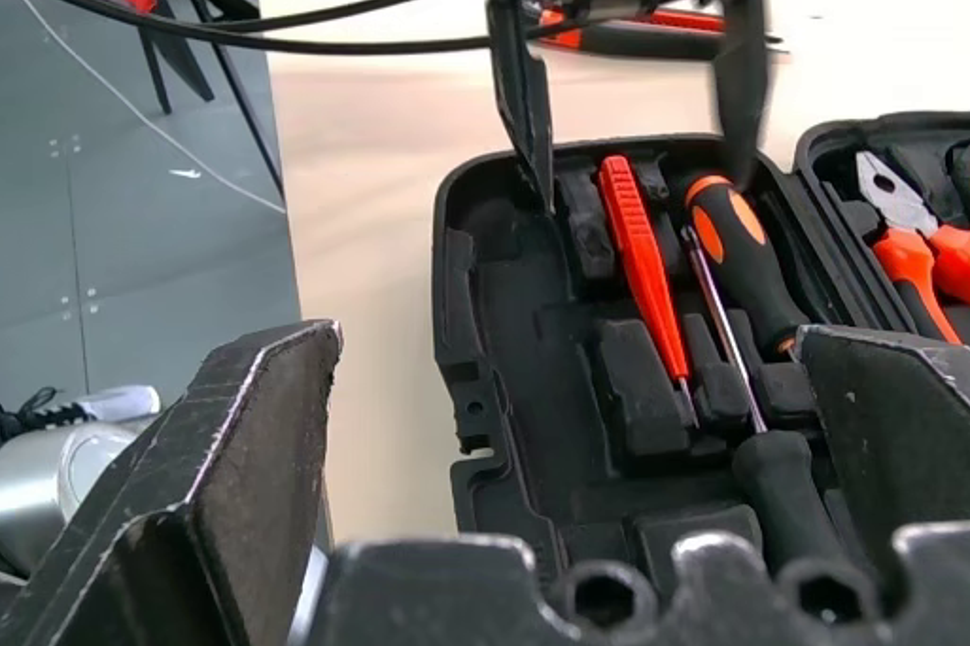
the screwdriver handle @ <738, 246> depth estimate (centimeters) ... 27.9
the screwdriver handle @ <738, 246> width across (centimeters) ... 2.3
